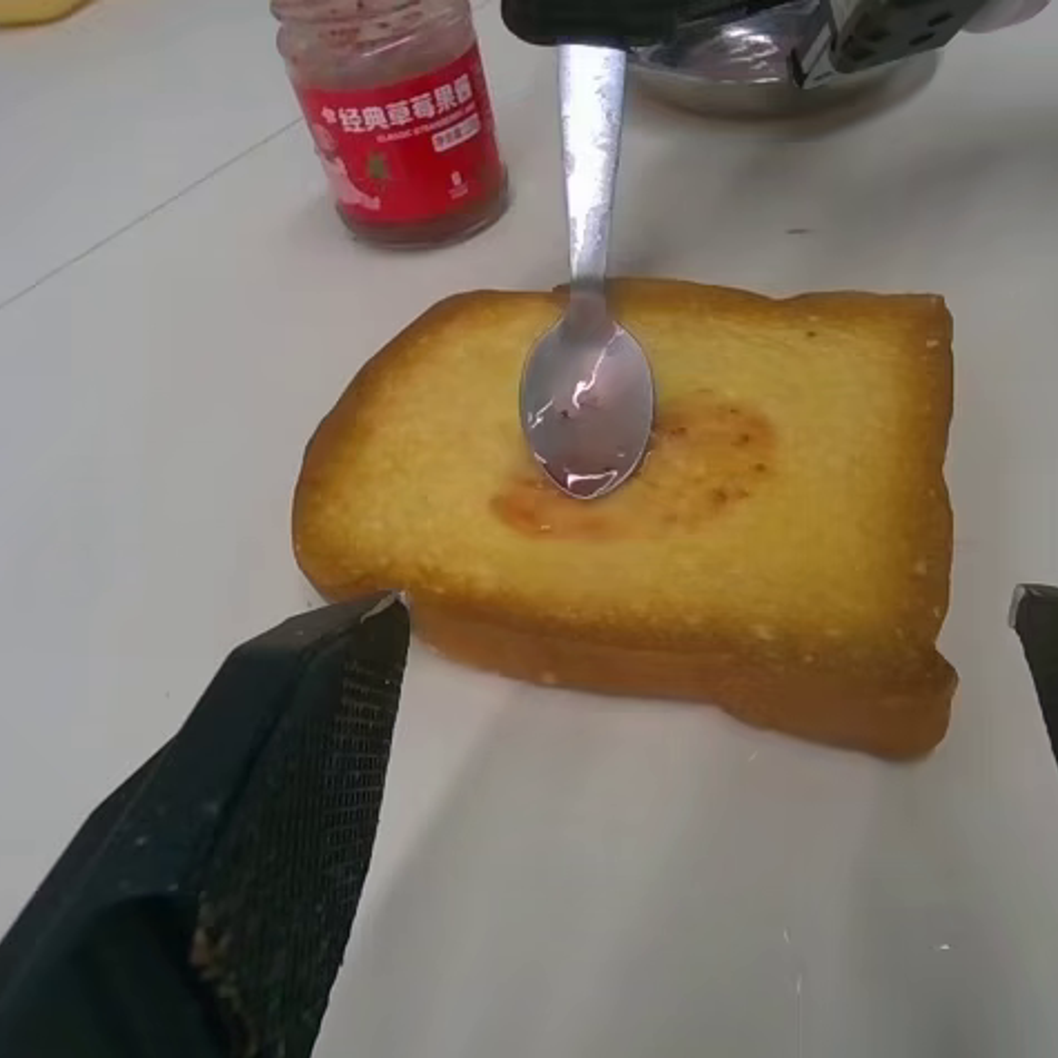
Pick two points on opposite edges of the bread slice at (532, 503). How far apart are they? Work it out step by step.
Actual size ≈ 13.3 cm
Endpoints: (297, 490), (949, 528)
Size in pixels = √((949 - 297)² + (528 - 490)²) = 653 px
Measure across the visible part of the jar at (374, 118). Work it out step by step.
Actual size ≈ 5.5 cm
Endpoints: (310, 132), (487, 94)
Size in pixels = √((487 - 310)² + (132 - 94)²) = 181 px
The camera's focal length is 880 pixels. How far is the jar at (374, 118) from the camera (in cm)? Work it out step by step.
Depth = focal length × actual size / size in pixels = 880 × 5.5 / 181 = 26.7 cm
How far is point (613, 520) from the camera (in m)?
0.17
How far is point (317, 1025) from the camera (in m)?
0.07
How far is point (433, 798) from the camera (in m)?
0.17
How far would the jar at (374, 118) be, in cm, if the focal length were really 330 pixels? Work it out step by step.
Depth = focal length × actual size / size in pixels = 330 × 5.5 / 181 = 10.0 cm
